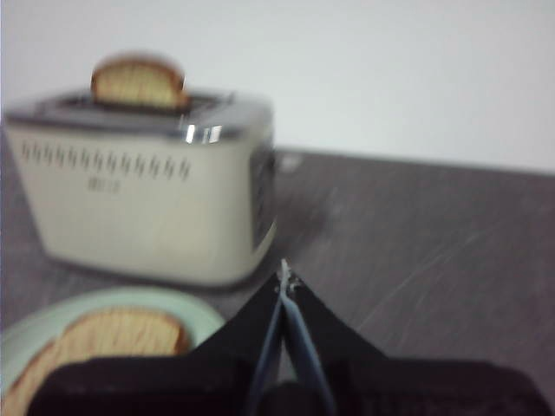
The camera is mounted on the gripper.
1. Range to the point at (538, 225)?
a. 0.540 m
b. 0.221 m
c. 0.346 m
a
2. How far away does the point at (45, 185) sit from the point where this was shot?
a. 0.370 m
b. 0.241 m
a
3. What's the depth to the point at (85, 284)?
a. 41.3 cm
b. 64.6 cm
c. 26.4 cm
a
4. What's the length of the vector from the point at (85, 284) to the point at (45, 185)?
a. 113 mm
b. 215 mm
a
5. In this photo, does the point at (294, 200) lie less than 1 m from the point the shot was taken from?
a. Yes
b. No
a
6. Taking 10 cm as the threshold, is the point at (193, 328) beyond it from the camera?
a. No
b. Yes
b
